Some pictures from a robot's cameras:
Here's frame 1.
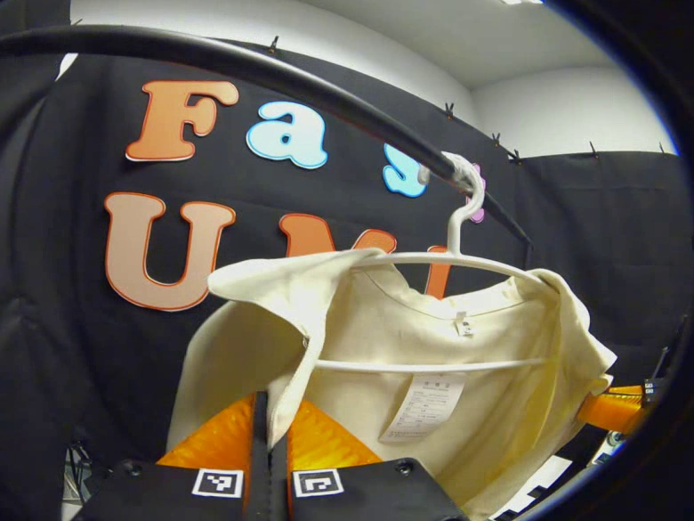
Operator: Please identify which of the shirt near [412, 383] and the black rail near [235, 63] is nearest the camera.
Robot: The black rail
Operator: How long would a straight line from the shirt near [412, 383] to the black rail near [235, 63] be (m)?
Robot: 0.254 meters
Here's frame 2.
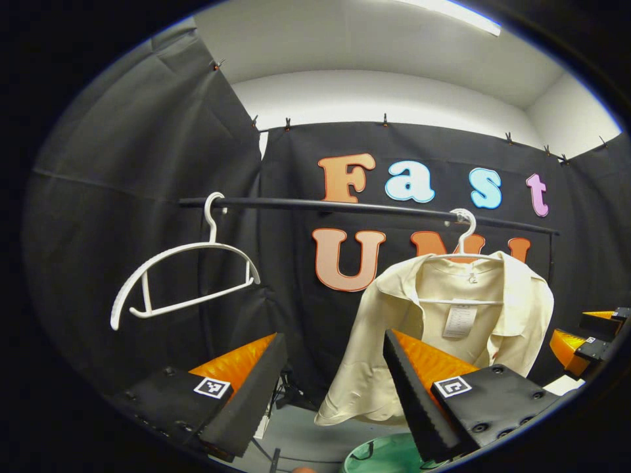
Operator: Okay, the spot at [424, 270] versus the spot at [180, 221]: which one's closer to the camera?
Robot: The spot at [424, 270]
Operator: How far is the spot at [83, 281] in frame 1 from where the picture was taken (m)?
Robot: 0.471 meters
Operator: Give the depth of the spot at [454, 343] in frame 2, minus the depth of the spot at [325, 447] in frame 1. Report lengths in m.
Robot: 0.193 meters
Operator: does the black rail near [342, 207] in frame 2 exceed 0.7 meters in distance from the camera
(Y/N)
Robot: N
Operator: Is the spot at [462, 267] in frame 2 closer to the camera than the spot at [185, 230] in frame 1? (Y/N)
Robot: Y
